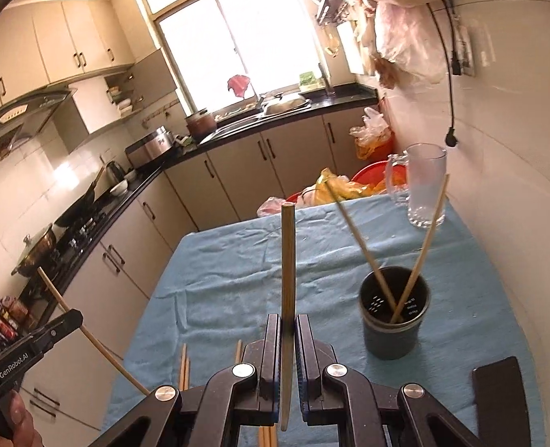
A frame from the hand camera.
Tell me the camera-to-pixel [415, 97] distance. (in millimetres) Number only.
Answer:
705
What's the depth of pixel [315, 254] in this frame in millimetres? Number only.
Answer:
472
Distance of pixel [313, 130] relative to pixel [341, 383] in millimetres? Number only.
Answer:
1447
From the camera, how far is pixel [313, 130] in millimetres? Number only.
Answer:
1370
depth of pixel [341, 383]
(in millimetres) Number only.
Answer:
63
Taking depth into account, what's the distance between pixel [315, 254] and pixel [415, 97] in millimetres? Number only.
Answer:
704
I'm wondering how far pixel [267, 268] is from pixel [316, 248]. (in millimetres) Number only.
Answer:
104
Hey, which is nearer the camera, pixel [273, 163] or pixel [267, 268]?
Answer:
pixel [267, 268]
